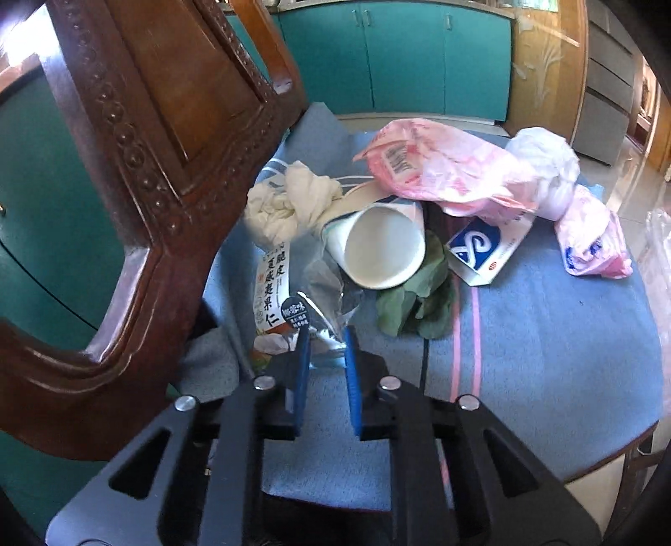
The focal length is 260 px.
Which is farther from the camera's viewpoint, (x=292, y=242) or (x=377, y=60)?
(x=377, y=60)

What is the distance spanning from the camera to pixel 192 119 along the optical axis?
125mm

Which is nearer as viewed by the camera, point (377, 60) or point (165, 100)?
point (165, 100)

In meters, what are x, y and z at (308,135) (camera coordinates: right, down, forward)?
(-0.019, -0.161, 0.278)

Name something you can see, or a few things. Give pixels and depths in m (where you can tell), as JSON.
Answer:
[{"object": "clear snack wrapper", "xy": [294, 303]}, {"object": "blue-white packet", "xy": [482, 248], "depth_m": 0.155}, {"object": "white paper cup", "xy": [380, 250], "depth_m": 0.142}, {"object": "blue-cushioned chair seat", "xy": [545, 349]}, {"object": "cream wad", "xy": [289, 202], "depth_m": 0.166}]

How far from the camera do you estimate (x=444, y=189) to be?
5.16 inches

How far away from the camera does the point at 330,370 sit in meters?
0.150

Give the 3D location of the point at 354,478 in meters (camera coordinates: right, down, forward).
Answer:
(0.016, 0.109, 0.102)

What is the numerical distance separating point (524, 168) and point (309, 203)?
0.496ft

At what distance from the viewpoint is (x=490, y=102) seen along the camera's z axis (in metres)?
1.051

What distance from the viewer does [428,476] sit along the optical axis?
0.041 meters

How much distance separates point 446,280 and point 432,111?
5.026 feet

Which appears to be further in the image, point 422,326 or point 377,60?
point 377,60

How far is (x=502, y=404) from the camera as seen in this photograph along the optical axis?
110 mm

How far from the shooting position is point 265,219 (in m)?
0.166

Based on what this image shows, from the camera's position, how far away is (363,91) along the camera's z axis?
1.199m
